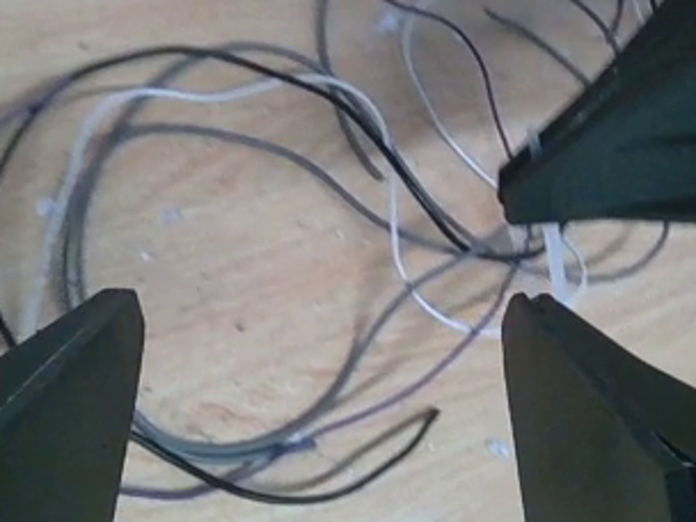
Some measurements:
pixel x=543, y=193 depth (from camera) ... 25.7 centimetres
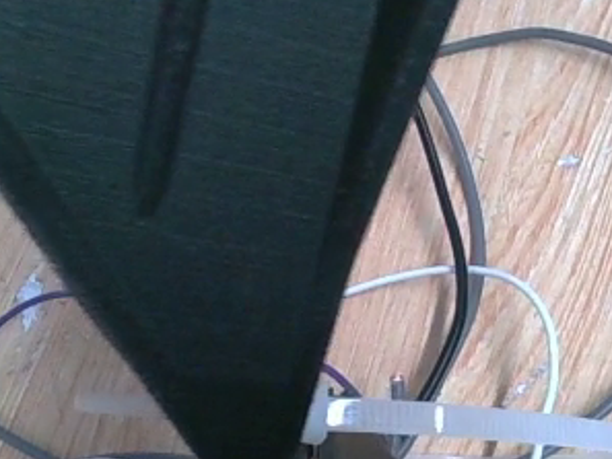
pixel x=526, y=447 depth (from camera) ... 17.0 centimetres
